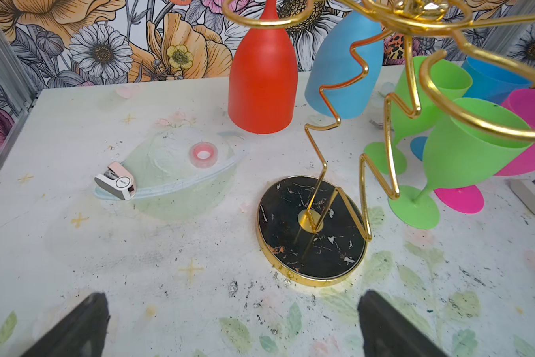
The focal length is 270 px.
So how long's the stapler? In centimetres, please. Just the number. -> 6.3
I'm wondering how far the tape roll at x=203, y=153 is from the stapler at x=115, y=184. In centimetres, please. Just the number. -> 15.2
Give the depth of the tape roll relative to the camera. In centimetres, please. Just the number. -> 47.8
